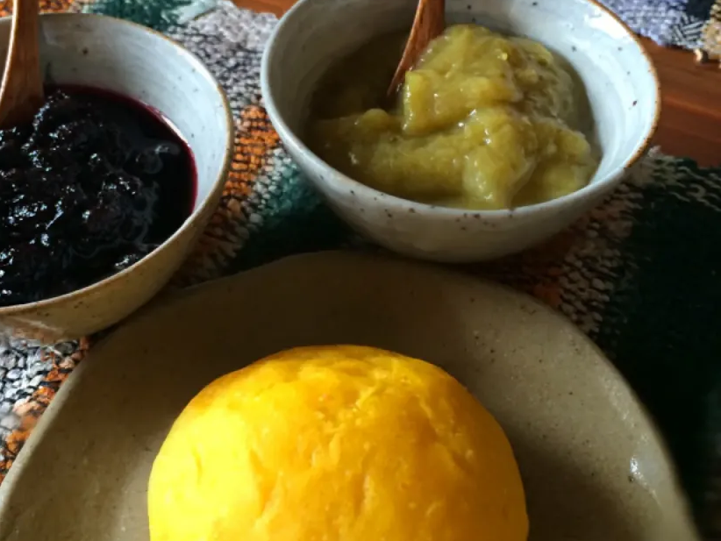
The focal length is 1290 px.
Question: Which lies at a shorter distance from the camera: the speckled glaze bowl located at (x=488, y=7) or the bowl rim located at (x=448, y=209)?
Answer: bowl rim

